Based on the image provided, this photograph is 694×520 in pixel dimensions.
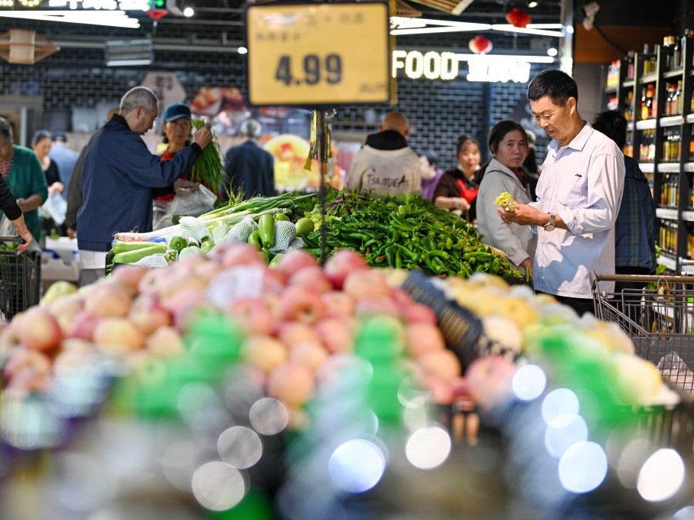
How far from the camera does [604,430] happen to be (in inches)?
61.2

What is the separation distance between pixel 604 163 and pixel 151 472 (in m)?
2.93

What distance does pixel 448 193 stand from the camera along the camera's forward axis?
734cm

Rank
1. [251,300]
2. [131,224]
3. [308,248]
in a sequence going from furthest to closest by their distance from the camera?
[131,224], [308,248], [251,300]

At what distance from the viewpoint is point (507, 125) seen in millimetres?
5538

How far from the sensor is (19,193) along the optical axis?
6747 millimetres

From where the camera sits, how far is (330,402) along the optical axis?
150cm

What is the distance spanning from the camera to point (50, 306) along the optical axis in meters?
1.89

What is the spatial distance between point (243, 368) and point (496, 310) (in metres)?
0.61

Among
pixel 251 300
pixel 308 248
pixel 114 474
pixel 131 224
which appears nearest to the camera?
pixel 114 474

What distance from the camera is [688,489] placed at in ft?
4.98

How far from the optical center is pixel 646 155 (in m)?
8.90

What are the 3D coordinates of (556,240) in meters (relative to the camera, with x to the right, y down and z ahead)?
(0.93, -0.09, 4.00)

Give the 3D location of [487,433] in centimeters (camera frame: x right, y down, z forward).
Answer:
(23, 29, 149)

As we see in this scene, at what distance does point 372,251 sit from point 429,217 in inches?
23.4

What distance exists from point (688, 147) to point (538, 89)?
4513 mm

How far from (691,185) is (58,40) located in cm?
1119

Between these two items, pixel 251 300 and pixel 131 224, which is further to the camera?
pixel 131 224

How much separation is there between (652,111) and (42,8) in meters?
8.99

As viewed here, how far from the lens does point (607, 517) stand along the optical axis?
1.47 m

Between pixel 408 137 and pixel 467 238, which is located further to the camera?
pixel 408 137

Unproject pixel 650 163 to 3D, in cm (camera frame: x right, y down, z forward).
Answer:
(292, -93, 874)

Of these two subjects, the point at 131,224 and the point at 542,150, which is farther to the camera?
the point at 542,150
